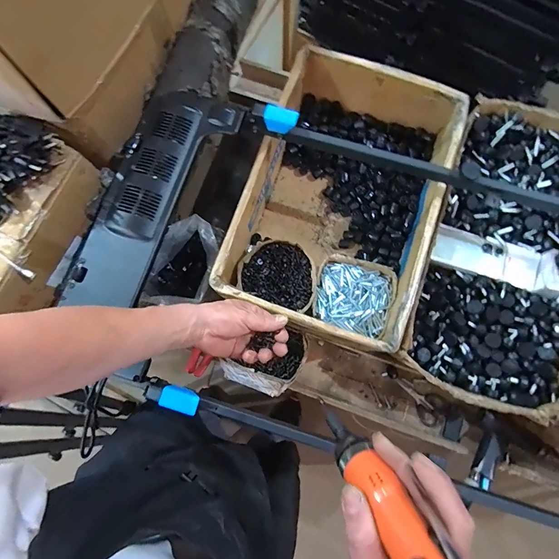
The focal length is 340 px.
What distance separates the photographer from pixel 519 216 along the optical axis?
733 mm

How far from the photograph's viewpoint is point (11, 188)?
1.725 ft

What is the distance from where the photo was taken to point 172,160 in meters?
0.583

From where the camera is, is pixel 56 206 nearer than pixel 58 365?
No

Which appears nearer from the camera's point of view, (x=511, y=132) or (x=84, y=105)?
(x=84, y=105)

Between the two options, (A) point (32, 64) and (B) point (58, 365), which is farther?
(A) point (32, 64)

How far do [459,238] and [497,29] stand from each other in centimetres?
92.9

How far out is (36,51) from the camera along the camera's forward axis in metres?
0.463

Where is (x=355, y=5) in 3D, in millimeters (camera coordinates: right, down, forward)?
(329, -1182, 1483)

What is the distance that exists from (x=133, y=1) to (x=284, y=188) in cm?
43.3

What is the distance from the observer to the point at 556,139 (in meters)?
0.725

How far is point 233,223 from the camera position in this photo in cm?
61.7

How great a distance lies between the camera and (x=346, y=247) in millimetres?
786

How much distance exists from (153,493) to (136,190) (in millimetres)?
440

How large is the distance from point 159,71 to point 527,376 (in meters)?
0.925

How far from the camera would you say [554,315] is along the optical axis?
2.205 ft

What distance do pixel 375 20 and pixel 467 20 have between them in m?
0.510

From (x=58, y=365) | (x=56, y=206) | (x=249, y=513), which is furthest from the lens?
(x=56, y=206)

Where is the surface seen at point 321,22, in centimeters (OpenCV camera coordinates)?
(18.8, -115.4, 154.3)

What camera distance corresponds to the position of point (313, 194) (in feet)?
2.684

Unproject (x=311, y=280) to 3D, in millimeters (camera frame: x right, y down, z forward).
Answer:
(64, 1, 699)

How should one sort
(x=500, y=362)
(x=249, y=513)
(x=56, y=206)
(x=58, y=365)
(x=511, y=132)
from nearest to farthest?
(x=58, y=365) → (x=249, y=513) → (x=56, y=206) → (x=500, y=362) → (x=511, y=132)

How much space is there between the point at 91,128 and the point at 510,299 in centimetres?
85.3
